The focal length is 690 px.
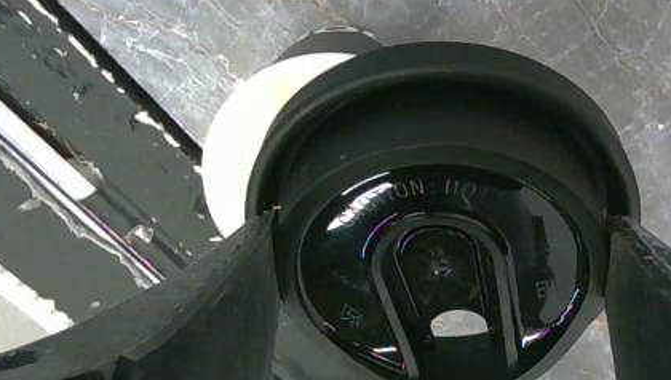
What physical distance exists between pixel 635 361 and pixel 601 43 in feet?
0.82

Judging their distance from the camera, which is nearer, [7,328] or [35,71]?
[35,71]

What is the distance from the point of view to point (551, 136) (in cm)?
13.0

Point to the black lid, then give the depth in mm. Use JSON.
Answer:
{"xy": [440, 248], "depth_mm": 140}

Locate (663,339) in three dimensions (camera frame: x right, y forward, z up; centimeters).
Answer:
(4.8, 9.6, -2.2)

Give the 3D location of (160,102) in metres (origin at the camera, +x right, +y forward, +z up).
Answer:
(-0.082, 0.348, 0.042)

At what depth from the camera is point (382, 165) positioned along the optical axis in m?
0.13

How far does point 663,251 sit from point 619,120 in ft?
0.83

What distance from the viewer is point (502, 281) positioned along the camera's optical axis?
0.458 ft

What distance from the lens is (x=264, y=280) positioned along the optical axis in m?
0.13

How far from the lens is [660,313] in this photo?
0.10m

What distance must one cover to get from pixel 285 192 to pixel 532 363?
6.6 cm

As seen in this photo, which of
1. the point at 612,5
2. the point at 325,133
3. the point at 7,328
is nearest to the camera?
the point at 325,133

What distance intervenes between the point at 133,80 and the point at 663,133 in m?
0.27

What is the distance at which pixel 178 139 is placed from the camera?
0.36 meters

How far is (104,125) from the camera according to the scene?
0.35 meters

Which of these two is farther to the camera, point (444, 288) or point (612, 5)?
point (612, 5)

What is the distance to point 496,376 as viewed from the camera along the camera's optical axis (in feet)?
0.51
